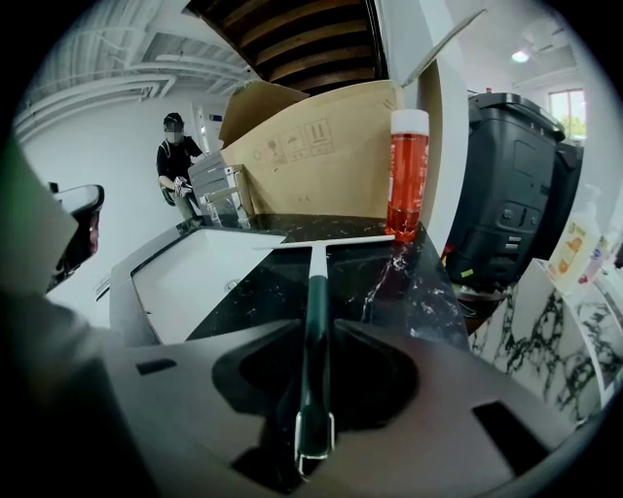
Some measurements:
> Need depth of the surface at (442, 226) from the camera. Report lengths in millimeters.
457
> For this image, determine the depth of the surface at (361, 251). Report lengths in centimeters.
23.8
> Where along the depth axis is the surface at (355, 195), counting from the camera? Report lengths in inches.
12.7
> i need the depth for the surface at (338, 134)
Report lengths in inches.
9.6
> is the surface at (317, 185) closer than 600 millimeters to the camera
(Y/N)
Y.
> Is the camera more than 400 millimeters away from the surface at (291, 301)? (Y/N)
N.
